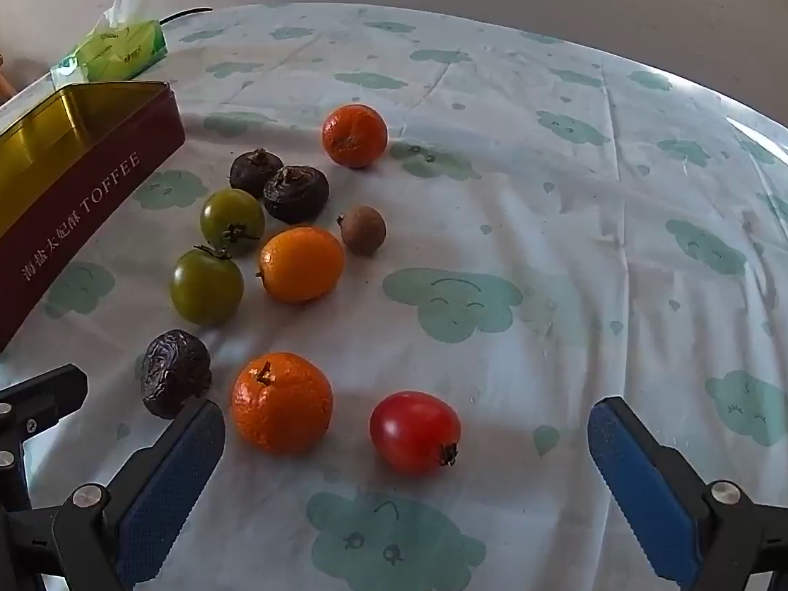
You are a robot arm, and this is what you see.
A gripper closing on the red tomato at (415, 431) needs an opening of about 34 mm.
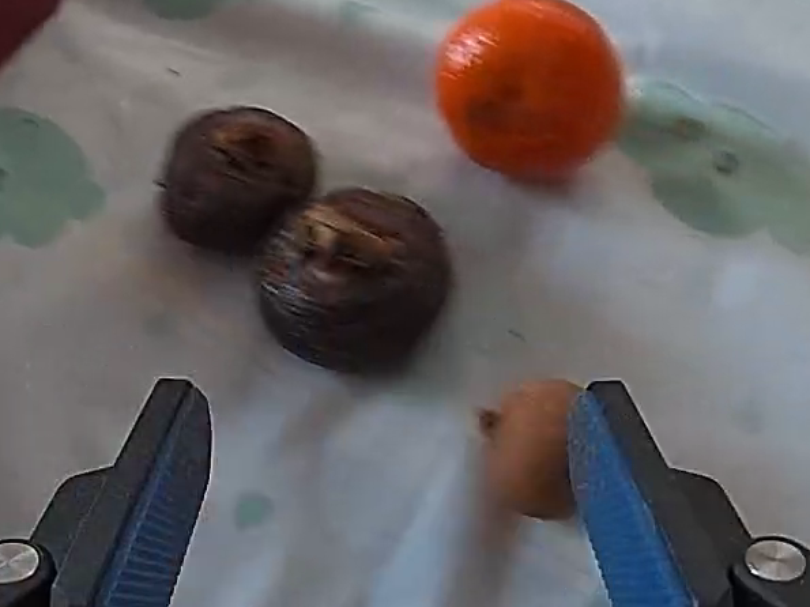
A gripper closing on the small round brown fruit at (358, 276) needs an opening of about 38 mm.
